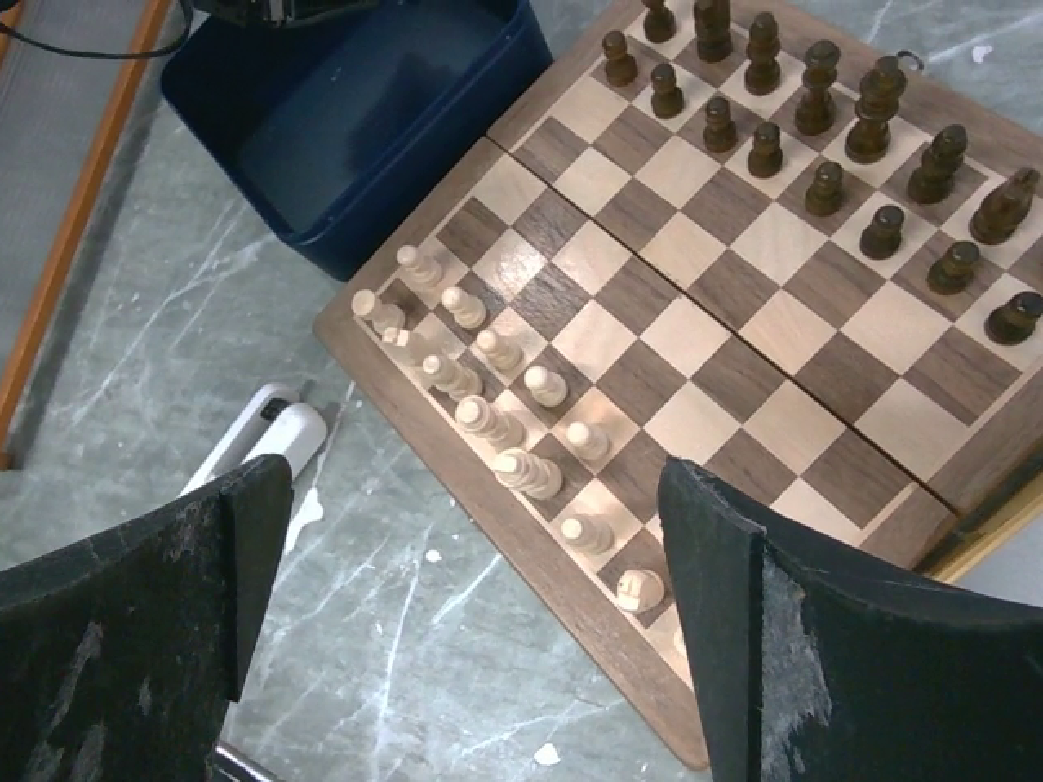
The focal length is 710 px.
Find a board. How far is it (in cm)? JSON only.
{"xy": [952, 399], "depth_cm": 27.8}
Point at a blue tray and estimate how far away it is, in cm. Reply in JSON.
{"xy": [337, 110], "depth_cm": 45.9}
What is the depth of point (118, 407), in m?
0.461
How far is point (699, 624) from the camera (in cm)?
12.0
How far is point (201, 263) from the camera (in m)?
0.469
